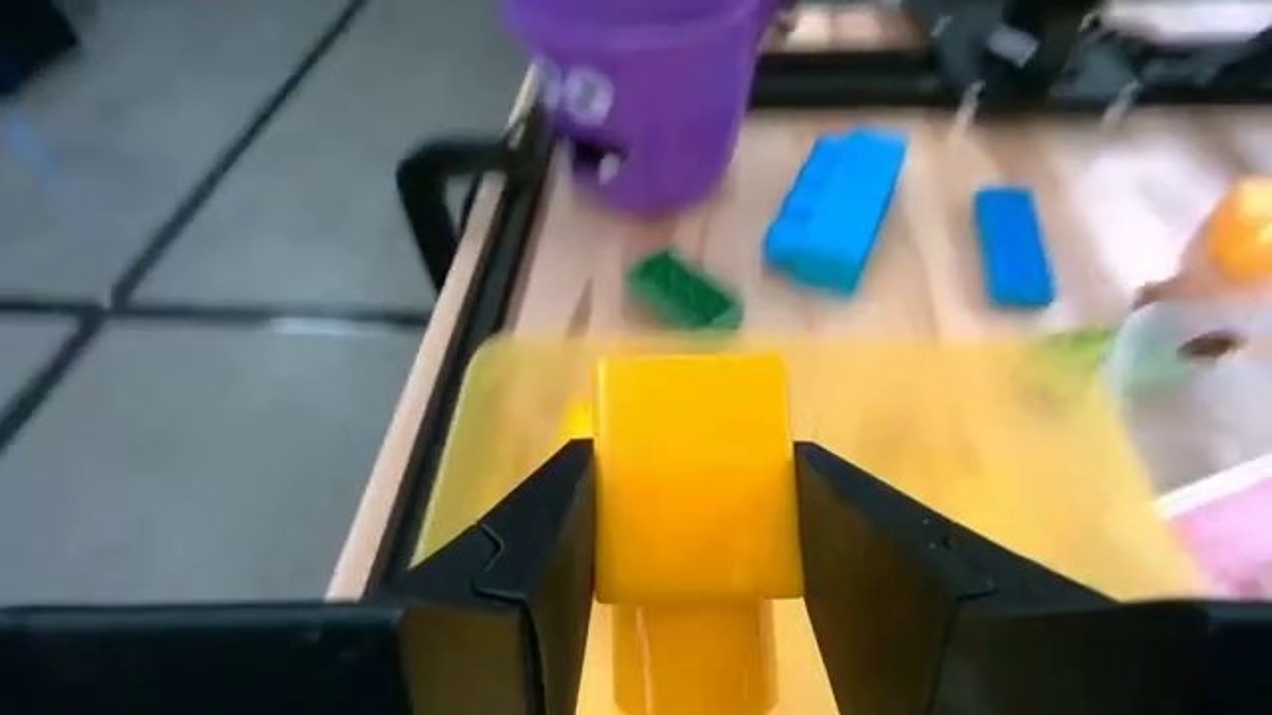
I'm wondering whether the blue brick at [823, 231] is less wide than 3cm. No.
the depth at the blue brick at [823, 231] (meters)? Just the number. 0.36
